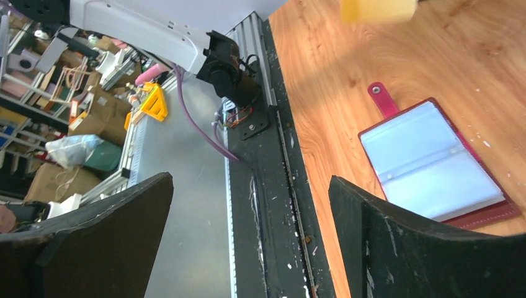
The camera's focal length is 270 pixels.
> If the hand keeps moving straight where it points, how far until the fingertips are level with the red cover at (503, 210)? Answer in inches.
1.3 inches
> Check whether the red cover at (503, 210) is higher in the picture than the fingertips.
no
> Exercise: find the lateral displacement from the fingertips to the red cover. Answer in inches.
9.3 inches right
